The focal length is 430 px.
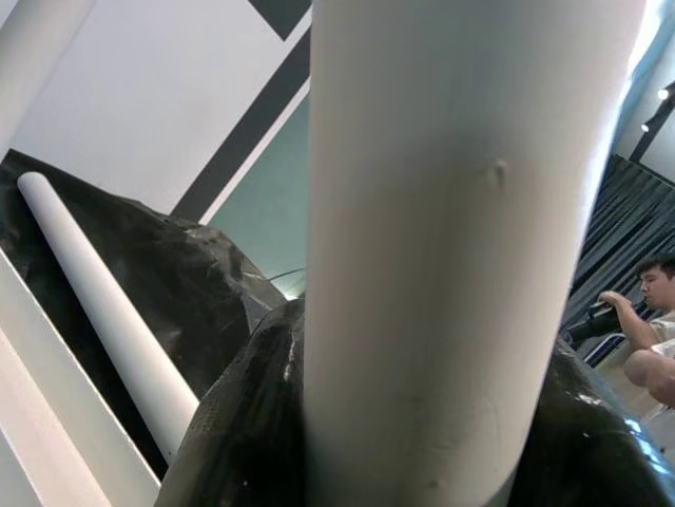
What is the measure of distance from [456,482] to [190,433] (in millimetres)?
37

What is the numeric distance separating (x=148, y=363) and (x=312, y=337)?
10.05 inches

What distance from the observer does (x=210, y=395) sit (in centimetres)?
6.4

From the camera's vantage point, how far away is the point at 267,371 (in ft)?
0.21

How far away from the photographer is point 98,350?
295 millimetres

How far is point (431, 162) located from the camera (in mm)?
51

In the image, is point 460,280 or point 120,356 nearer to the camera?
point 460,280

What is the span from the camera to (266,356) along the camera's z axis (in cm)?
6.6

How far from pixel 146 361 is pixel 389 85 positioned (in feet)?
0.90

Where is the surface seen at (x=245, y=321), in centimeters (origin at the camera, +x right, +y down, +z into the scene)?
(-10.7, 7.6, 48.0)

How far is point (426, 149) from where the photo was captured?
5.1 centimetres

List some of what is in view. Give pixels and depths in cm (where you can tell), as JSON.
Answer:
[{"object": "person", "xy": [667, 330]}, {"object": "leg", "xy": [452, 243], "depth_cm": 5.4}]

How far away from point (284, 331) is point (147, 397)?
23.4cm

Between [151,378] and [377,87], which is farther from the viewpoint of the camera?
[151,378]

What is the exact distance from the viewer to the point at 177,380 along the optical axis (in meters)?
0.28

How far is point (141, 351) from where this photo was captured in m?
0.28

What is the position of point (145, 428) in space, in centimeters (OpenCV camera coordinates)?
(-12.1, 10.7, 26.3)
